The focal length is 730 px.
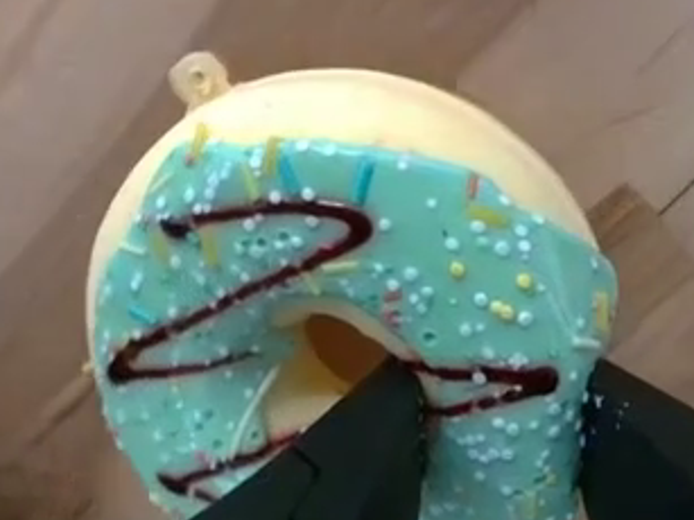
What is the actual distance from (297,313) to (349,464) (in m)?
0.04

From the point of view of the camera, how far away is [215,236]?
0.326 feet

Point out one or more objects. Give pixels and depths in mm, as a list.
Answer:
- doughnut [353,283]: 94 mm

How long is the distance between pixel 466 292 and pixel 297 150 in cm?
2.7

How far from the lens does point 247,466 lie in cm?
11.5

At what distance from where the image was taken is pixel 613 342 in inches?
5.34

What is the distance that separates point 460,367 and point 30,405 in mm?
122

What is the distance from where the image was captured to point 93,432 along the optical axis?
0.17 meters

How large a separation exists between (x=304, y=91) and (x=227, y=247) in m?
0.02

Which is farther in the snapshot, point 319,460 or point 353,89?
point 353,89

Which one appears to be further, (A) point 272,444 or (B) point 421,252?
(A) point 272,444

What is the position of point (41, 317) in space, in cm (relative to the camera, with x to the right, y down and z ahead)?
(-6.5, 1.3, 16.6)

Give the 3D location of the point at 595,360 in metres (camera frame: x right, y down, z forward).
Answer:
(0.032, 0.013, 0.092)

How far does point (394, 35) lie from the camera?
5.00 inches

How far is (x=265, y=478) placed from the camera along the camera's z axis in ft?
0.22

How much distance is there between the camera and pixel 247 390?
11.3cm

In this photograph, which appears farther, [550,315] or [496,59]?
[496,59]

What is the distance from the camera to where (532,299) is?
0.287 feet
